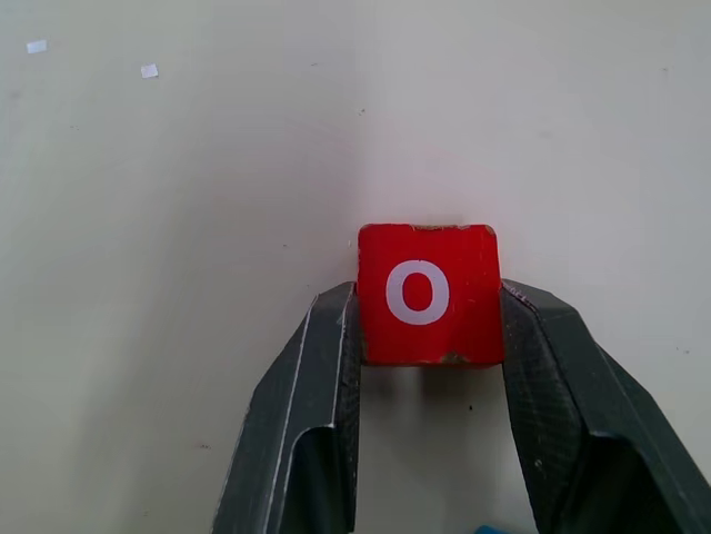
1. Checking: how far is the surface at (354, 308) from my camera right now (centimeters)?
Looks like 9.0 centimeters.
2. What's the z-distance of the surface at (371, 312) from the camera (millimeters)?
The camera is 97 millimeters from the surface at (371, 312).
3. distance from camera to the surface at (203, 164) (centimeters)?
Close to 12.5 centimeters.
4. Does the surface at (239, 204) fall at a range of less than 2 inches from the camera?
nope
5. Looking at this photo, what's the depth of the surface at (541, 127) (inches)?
Approximately 4.8 inches.
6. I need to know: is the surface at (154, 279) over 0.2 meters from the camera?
nope
